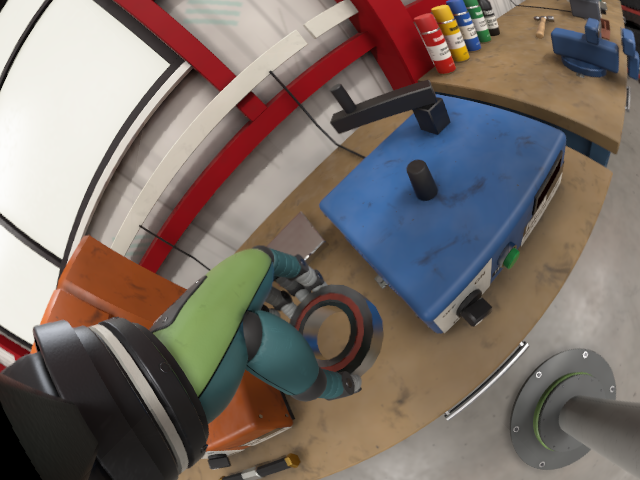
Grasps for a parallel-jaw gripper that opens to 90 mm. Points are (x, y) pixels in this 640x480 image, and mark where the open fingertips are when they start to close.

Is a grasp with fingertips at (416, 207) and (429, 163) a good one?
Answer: Yes

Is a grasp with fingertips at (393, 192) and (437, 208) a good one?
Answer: No

